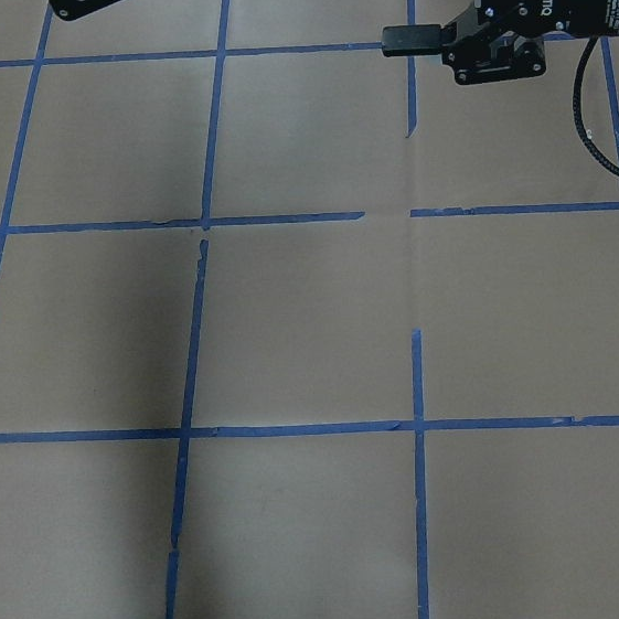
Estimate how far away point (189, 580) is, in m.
0.738
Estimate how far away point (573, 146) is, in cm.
90.3
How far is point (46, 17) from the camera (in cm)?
103.4
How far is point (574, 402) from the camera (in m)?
0.789
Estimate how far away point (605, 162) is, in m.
0.898
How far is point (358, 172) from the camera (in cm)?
90.9
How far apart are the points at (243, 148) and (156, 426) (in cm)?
33.7
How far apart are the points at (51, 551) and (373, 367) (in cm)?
36.0
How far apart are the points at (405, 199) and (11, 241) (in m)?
0.462
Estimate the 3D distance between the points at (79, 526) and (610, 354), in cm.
56.2
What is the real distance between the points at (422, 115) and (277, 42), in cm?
21.7
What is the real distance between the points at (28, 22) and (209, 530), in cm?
70.1
